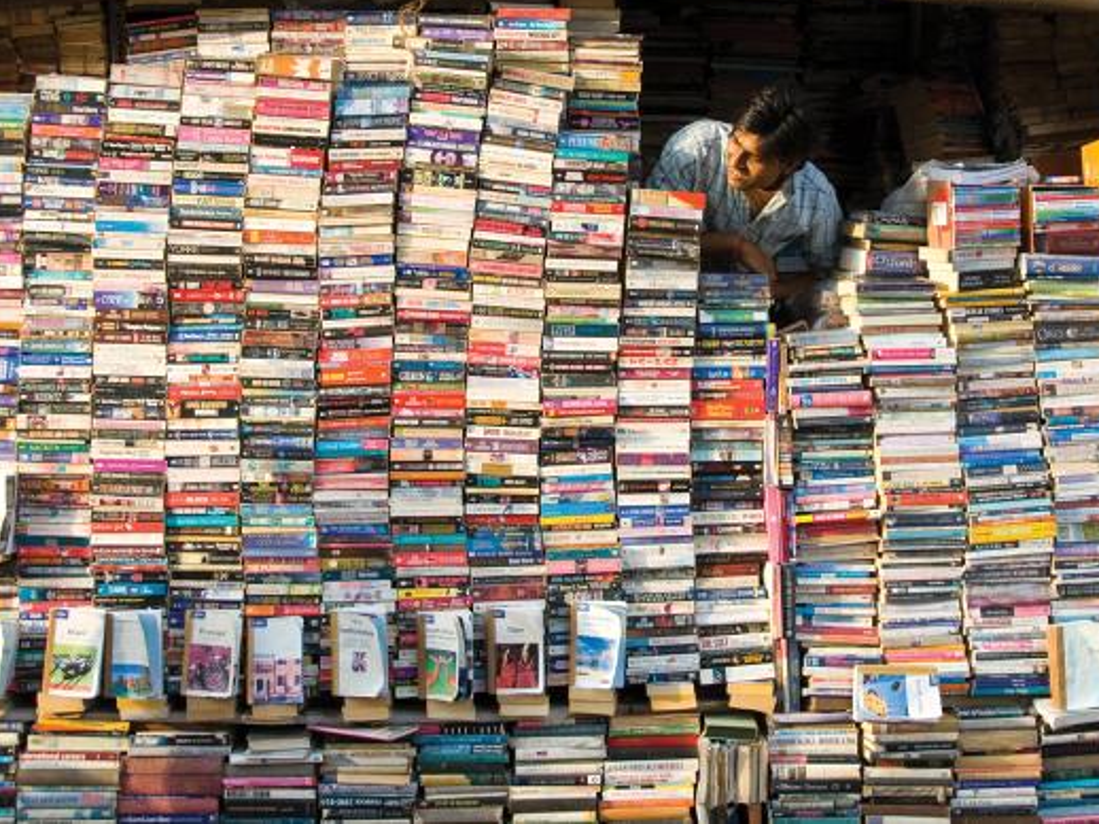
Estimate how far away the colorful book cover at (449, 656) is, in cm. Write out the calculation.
Endpoints: (445, 610), (445, 702)
Real size ~ 32.3 cm
Size in pixels = 702 - 610 = 92 px
Focal length ~ 1640 px
Distance = focal length * real size / size in pixels = 1640 * 32.3 / 92 = 575.8 cm
